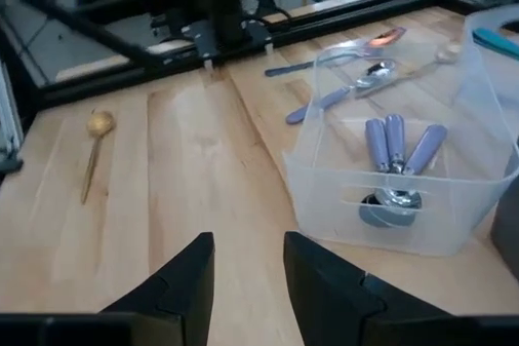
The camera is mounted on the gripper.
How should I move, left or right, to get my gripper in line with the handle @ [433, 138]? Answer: right
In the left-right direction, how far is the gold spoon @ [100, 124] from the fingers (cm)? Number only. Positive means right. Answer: -18.3
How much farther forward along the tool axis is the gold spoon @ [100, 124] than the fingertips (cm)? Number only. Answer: 37.0
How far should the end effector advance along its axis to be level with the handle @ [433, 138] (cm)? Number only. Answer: 22.2
